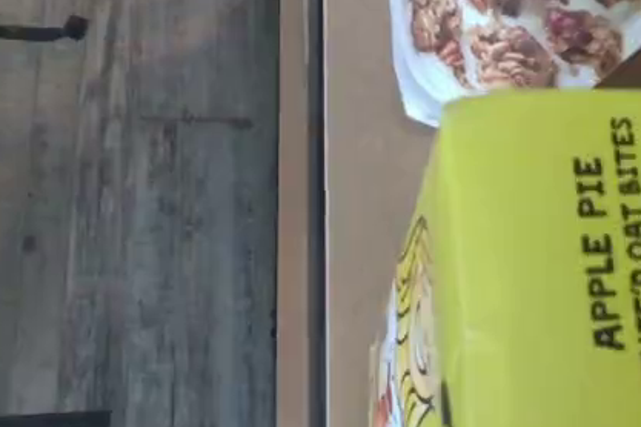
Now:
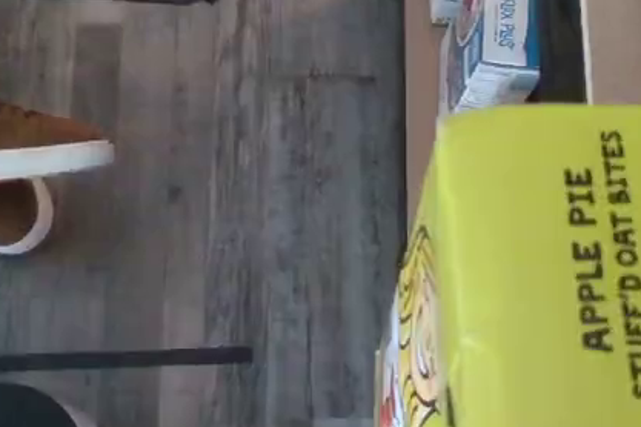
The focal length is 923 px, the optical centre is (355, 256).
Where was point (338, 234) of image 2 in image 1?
[208, 287]
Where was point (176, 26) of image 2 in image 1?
[37, 64]
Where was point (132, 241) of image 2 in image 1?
out of view
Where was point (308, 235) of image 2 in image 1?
[175, 289]
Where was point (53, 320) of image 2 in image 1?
out of view
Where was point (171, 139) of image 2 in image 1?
[28, 185]
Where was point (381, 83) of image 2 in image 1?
[257, 126]
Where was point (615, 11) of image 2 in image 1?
[361, 98]
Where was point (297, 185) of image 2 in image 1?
[165, 234]
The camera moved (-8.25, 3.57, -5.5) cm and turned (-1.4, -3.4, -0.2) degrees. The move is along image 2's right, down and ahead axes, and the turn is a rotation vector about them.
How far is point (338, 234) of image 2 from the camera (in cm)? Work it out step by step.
Match in image 1: (208, 287)
Lens distortion: small
Without the rotation = (208, 287) rotated by (1.4, 3.4, 0.2) degrees = (264, 264)
Parallax in x = 264 - 338 = -74 px
Pixels from centre = 264 - 355 = -91 px
Depth = (focal length × move right - pixels from centre × move ahead) / parallax = (923 × (-8.25) - (-91) × (-5.5)) / (-74) = (-7614.75 - 500.5) / (-74) = -8115.25 / (-74) = 109.7 cm
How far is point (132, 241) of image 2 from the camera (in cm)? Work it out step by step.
Match in image 1: out of view, so can't triangulate
Depth ≈ 107.8 cm
